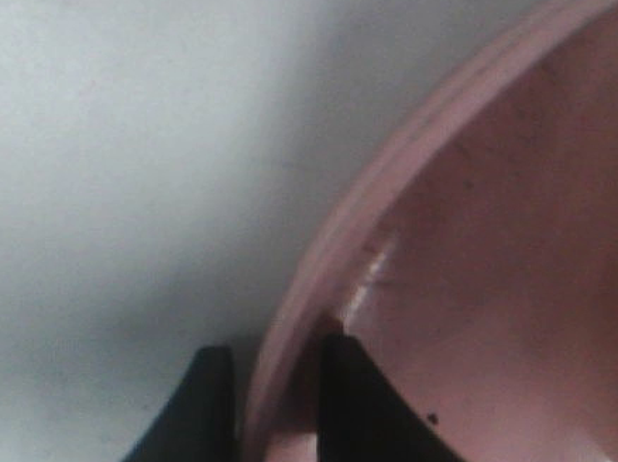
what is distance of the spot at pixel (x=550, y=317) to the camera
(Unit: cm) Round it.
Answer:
Looks like 12 cm.
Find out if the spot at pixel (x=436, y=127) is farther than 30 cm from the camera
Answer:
no
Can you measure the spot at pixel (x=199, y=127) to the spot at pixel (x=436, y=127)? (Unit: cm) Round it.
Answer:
It comes to 4 cm.
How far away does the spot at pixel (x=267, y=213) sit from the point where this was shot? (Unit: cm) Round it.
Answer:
11 cm, roughly.
